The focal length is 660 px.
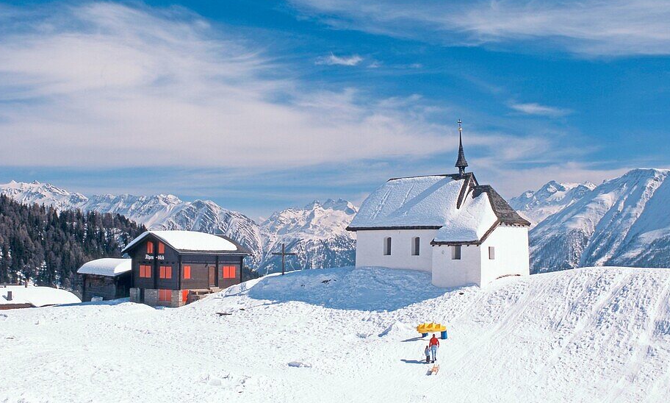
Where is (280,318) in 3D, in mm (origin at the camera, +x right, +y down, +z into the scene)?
(-3760, 7996, 45697)

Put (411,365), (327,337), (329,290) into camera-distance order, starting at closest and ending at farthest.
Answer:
(411,365)
(327,337)
(329,290)

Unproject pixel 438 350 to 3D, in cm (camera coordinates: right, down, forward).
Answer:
(567, 812, 3646)

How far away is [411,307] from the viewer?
44054mm

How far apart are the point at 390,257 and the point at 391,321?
1234 cm

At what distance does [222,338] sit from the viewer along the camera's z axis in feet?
139

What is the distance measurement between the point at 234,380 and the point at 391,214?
27.3m

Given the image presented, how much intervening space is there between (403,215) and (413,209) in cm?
101

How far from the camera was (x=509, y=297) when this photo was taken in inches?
1674

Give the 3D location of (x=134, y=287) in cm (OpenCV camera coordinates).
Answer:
(-1863, 796, 6169)

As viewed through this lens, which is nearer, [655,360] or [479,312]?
[655,360]

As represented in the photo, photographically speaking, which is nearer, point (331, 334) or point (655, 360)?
point (655, 360)

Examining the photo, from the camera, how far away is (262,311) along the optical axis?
1881 inches

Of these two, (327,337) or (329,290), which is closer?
(327,337)

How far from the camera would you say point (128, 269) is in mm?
67490

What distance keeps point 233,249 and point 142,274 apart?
8.71 m

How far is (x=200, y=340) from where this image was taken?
42286 millimetres

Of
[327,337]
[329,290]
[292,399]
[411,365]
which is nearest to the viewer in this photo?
[292,399]

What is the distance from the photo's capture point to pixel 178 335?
1735 inches

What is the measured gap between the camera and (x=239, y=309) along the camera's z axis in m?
49.2

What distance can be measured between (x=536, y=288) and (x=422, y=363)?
1213 centimetres

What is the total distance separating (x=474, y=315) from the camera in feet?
135

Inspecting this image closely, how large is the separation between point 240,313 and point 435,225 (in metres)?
16.2
